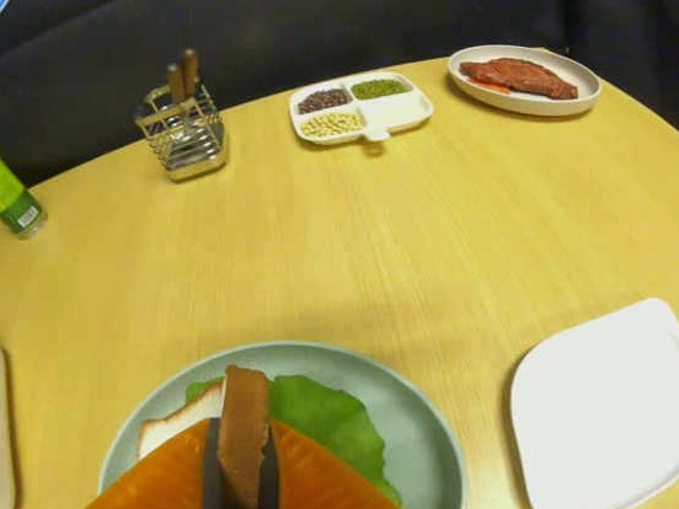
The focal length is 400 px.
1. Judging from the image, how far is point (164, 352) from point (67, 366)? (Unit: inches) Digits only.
3.9
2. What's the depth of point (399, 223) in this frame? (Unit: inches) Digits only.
12.7
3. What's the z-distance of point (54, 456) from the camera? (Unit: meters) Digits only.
0.205
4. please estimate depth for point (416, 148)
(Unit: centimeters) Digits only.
38.7
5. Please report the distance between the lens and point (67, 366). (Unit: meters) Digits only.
0.268
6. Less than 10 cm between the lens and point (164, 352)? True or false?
False.
